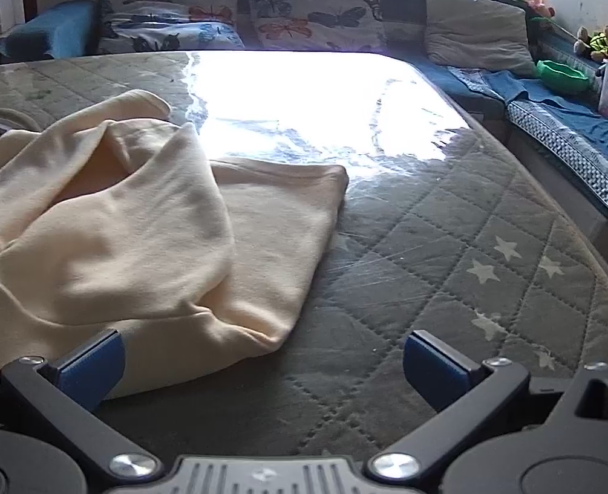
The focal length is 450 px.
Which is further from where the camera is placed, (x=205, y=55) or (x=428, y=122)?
(x=205, y=55)

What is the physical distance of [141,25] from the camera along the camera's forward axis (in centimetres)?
158.6

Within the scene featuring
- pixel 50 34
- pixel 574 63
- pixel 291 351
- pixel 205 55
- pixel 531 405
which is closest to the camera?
pixel 531 405

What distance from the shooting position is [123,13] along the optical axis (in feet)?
5.308

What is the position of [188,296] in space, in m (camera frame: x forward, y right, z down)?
(0.204, -0.053, 0.023)

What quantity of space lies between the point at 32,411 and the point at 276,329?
155 mm

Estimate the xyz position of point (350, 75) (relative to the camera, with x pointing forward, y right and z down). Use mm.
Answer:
(567, 65, -226)

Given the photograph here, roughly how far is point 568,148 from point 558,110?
33.3 centimetres

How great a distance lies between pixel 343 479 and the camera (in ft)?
0.186

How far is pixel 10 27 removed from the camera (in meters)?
3.286

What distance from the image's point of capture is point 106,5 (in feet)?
5.340

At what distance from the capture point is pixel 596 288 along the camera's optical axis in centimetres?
28.5

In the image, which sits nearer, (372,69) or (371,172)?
(371,172)

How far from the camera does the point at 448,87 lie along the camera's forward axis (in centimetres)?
162.3

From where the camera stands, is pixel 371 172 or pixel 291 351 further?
pixel 371 172

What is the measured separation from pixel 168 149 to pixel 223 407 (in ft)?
0.642

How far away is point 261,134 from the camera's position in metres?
0.406

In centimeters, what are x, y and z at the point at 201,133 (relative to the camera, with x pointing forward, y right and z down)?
(39.8, -9.4, -10.5)

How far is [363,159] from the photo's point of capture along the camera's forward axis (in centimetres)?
38.7

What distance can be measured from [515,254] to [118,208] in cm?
27.3

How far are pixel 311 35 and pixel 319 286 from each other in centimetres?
182.0

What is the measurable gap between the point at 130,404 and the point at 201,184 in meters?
0.147

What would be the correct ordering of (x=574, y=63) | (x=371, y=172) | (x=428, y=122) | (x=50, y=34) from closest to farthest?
(x=371, y=172) < (x=428, y=122) < (x=50, y=34) < (x=574, y=63)
